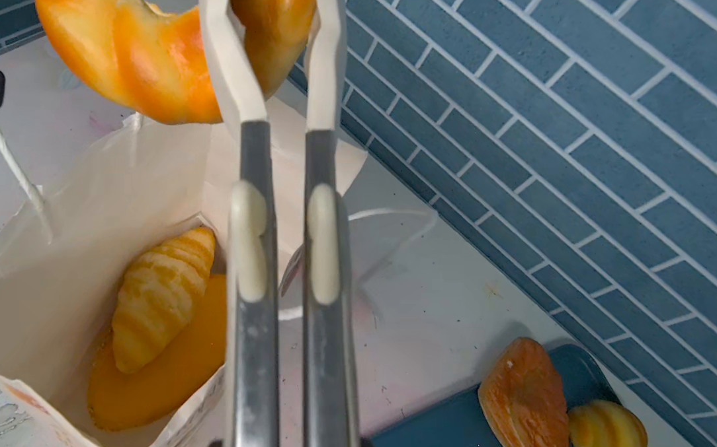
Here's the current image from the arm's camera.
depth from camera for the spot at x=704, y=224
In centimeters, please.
51.1
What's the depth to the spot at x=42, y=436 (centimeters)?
35.9
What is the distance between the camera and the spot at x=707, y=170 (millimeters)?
479
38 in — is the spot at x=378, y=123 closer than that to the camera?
Yes.
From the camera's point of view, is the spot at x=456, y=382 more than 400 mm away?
Yes.
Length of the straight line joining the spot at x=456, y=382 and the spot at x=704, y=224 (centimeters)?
29.2
